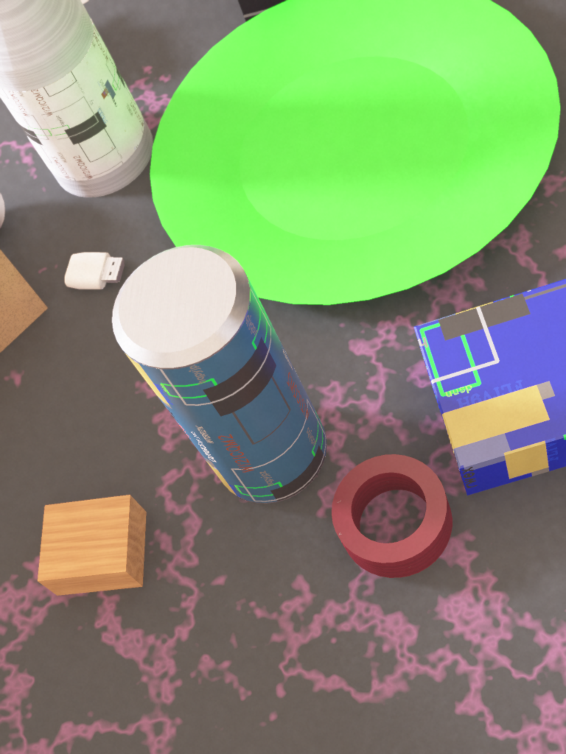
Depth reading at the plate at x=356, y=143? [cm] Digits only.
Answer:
59.0
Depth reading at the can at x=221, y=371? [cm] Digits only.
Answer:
40.5
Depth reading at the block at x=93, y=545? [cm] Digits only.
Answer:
49.5
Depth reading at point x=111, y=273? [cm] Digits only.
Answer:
58.7
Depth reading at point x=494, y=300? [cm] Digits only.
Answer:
52.8
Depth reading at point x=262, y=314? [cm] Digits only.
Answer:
41.8
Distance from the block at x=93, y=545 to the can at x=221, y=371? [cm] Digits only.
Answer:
13.4
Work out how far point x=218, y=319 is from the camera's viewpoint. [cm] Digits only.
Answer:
39.6
